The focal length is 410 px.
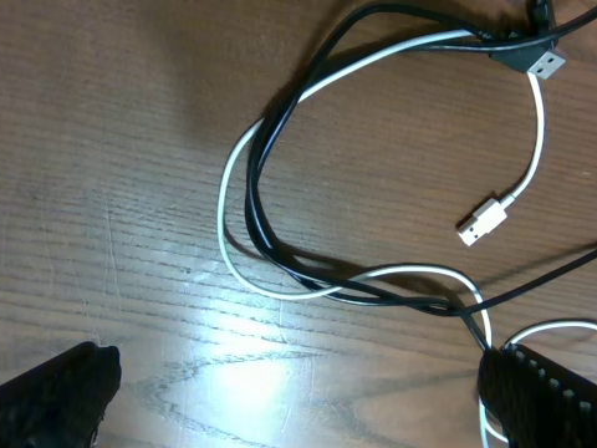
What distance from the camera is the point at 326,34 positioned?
178 mm

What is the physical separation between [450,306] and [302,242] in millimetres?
97

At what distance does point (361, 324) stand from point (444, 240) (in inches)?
2.58

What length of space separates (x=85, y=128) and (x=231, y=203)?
0.236 feet

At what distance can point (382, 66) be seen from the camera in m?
0.185

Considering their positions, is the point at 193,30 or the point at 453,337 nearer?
the point at 193,30

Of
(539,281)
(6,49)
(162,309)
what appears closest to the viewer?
(6,49)

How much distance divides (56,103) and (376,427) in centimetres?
25.2

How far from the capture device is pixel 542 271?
0.234 m

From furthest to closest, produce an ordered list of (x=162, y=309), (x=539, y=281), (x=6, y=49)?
(x=539, y=281), (x=162, y=309), (x=6, y=49)

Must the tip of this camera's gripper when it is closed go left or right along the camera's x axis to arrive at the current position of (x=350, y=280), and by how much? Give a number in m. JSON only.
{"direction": "right", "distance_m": 0.028}

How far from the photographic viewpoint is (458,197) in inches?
8.33

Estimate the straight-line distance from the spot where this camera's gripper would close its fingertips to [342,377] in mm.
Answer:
158

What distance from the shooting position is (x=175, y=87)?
177 mm

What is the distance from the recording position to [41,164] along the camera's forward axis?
0.590ft

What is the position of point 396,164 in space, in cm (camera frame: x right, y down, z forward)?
(4.9, -2.9, 20.1)

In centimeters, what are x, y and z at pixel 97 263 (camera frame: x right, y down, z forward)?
(-9.8, 1.9, 19.7)

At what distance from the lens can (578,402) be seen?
0.069 metres

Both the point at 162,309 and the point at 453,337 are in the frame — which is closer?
the point at 162,309

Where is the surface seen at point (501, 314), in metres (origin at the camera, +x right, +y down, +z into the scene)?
(0.122, 0.054, 0.241)

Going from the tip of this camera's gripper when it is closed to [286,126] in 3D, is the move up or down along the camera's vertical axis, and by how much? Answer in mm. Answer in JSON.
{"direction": "up", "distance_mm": 79}

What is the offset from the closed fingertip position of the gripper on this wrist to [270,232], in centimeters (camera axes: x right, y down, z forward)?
(-1.4, -3.0, 10.8)

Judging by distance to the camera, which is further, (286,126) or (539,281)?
(539,281)

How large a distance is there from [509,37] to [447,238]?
0.102 meters

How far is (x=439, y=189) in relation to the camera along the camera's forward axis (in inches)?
8.22

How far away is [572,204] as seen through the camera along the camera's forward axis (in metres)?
0.223

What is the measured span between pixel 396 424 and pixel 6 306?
0.763ft
